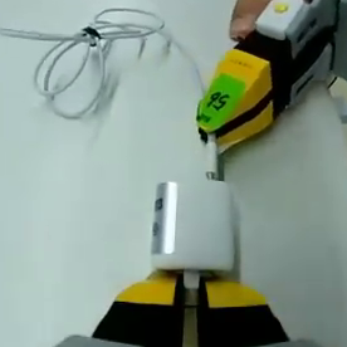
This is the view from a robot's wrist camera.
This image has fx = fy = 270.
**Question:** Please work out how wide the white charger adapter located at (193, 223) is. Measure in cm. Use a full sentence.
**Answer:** The span of the white charger adapter located at (193, 223) from edge to edge is 3.4cm.

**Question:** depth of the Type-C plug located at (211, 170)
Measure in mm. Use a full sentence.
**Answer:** In this image, the depth of the Type-C plug located at (211, 170) is roughly 138mm.

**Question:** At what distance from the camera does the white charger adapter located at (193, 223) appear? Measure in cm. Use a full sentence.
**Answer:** The white charger adapter located at (193, 223) appears at a camera distance of 10.5cm.

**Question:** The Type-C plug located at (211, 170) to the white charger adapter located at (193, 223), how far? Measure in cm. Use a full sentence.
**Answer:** The straight-line distance between the Type-C plug located at (211, 170) and the white charger adapter located at (193, 223) is 3.9cm.

